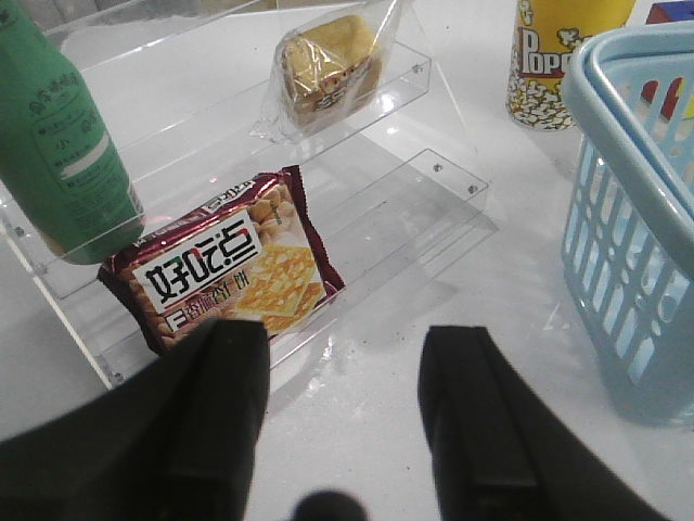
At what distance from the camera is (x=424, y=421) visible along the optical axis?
0.106m

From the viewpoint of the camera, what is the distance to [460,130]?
591mm

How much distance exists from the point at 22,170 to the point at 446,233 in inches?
13.16

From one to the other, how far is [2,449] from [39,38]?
0.886 ft

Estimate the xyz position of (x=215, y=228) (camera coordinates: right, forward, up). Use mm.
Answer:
(-84, 338, 5)

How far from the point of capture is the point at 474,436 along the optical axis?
79mm

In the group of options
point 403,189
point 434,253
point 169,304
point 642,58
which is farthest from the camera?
point 403,189

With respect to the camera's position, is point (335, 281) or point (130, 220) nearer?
point (130, 220)

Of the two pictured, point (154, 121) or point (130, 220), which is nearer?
point (130, 220)

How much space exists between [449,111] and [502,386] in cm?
56.1

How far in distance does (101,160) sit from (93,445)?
28.1cm

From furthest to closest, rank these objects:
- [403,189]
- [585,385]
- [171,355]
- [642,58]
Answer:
1. [403,189]
2. [585,385]
3. [642,58]
4. [171,355]

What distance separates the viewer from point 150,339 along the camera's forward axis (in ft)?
1.127

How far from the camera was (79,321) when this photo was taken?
445 millimetres

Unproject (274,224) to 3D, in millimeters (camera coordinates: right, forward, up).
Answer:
(-50, 364, 8)

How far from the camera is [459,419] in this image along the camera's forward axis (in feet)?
0.271

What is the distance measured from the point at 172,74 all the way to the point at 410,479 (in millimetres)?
587

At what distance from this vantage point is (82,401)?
39.7 cm

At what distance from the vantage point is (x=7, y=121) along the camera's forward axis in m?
0.271

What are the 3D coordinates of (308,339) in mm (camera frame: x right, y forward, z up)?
(-31, 418, -81)

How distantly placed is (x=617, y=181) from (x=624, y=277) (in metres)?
0.086

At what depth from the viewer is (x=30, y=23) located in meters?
0.272
